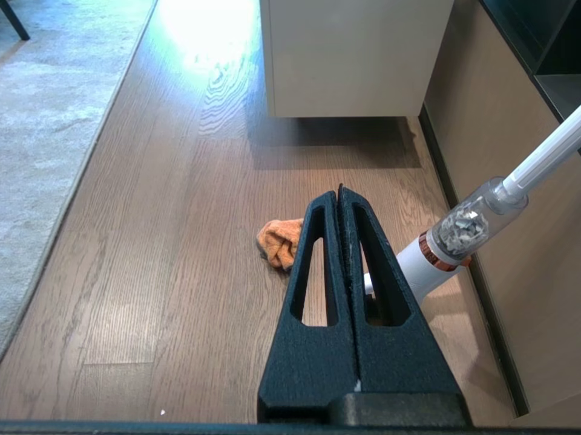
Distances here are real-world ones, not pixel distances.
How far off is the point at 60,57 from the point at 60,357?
104.6cm

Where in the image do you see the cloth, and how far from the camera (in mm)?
(277, 240), 795 mm

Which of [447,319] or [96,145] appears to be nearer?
[447,319]

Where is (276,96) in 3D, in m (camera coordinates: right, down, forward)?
(-0.034, -0.285, 0.909)

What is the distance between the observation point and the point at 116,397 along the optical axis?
0.675 meters

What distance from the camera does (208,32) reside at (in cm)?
141.8

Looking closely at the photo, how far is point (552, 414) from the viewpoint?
536mm

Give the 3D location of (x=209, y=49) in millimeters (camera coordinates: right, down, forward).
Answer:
(-283, -585, 1350)

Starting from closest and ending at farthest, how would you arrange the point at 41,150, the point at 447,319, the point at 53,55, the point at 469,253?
the point at 469,253 < the point at 447,319 < the point at 41,150 < the point at 53,55

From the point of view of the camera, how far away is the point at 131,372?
2.300 feet

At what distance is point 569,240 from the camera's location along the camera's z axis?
0.526m

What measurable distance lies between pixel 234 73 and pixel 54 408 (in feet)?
3.341

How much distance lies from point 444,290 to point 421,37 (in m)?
0.531

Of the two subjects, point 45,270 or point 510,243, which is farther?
point 45,270

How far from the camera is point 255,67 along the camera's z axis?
50.71 inches

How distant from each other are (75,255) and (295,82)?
2.008 feet

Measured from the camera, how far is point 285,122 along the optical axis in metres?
1.122

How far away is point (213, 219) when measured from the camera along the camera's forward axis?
907mm
